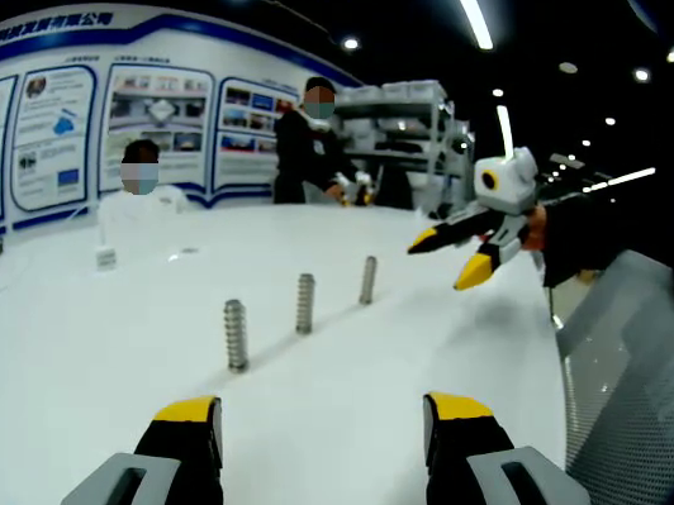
Query: Of the spot at (266, 496) and the spot at (131, 285), which is a longer way from the camera?
Result: spot at (131, 285)
Query: Camera-to-spot at (245, 124) range, in centimeters?
Result: 215.1
Query: Is the spot at (488, 204) further away from the camera than the spot at (210, 86)?
Result: nope
Query: So how far away from us is the spot at (357, 327) in this picture, in centimeters?
Result: 26.8
Query: Need depth of the spot at (499, 429) from the camera. I need it in centimeters.
Result: 6.5
